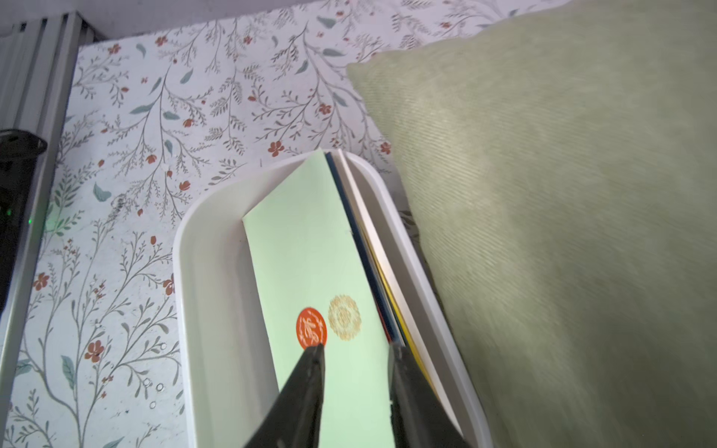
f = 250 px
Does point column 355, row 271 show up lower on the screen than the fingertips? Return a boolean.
False
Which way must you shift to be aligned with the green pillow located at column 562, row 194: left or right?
Right
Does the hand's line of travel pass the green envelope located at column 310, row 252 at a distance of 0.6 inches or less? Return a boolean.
False
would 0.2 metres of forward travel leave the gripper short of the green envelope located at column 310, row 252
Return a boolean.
False
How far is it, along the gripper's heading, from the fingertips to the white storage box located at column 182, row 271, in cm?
7.8 centimetres
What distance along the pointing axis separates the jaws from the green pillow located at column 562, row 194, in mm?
60 millimetres
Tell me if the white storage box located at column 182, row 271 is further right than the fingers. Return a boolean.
False
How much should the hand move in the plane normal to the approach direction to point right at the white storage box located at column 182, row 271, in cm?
Left 12.2 centimetres / down 2.1 centimetres
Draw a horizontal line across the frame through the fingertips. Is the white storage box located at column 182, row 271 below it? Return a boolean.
False
